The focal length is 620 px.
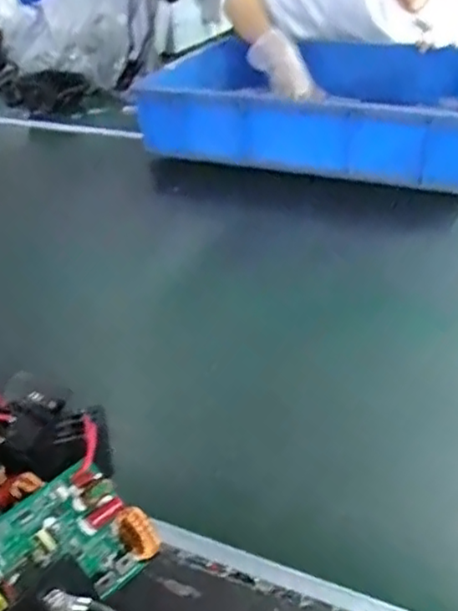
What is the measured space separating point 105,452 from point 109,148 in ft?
3.434

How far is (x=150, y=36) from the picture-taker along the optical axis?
1411 millimetres

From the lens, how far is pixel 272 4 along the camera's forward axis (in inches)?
51.30

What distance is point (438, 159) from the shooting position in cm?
94.4

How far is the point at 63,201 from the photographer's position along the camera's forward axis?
1629mm

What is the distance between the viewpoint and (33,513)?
456 millimetres

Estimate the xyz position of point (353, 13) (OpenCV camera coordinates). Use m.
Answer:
(0.260, -0.608, 1.358)

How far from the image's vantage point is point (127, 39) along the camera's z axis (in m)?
1.400

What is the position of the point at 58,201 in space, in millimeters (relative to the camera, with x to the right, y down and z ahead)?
(-443, -267, 1635)

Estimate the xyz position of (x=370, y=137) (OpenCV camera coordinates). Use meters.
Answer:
(0.215, -0.253, 0.966)

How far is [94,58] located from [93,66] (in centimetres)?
2.1

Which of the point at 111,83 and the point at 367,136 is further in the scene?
the point at 111,83

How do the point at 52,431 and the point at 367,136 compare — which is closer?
the point at 52,431

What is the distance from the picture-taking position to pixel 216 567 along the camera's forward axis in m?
0.464

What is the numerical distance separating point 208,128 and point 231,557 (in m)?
0.723

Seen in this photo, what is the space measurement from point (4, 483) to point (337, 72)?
3.434 feet

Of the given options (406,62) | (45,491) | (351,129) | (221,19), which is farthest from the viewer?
(221,19)

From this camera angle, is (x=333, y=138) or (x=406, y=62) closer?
(x=333, y=138)

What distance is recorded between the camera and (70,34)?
4.481 ft

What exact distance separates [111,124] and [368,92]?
0.570 meters

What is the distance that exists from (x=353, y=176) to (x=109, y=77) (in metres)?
0.678

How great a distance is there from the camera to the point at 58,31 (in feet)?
4.479

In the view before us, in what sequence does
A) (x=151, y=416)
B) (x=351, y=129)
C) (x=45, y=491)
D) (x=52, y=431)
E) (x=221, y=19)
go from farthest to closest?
(x=221, y=19), (x=151, y=416), (x=351, y=129), (x=52, y=431), (x=45, y=491)
